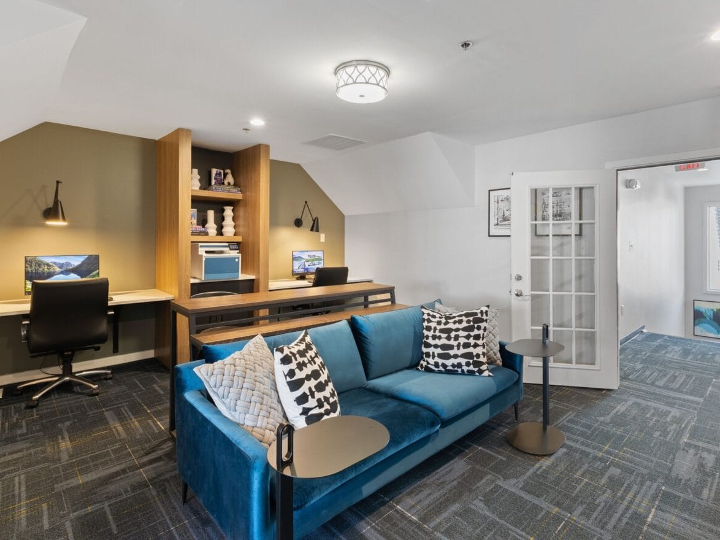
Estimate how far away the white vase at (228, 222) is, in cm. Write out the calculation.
Opposite edges: (228, 205), (228, 236)
Actual span ≈ 37.6 cm
Apparent span = 236 - 205 = 31 px
Focal length ≈ 390 px
Distance from the camera = focal length * actual span / apparent span = 390 * 37.6 / 31 = 473.0 cm
